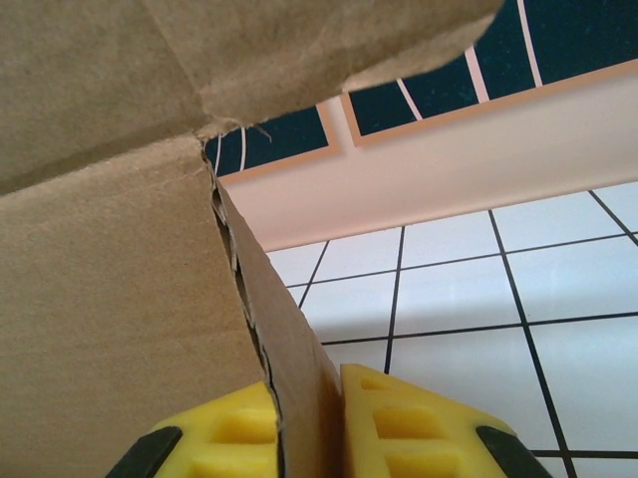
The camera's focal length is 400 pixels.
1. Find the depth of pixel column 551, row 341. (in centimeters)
Pixel column 551, row 341 sits about 26.3cm away.
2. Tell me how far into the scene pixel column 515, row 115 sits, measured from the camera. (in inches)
The camera is 17.0in from pixel column 515, row 115.
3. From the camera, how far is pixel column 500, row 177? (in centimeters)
Its depth is about 46.5cm.
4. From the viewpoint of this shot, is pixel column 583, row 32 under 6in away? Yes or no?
no
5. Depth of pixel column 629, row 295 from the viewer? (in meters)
Estimated at 0.275m.
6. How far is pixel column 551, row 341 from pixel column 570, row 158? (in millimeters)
268mm
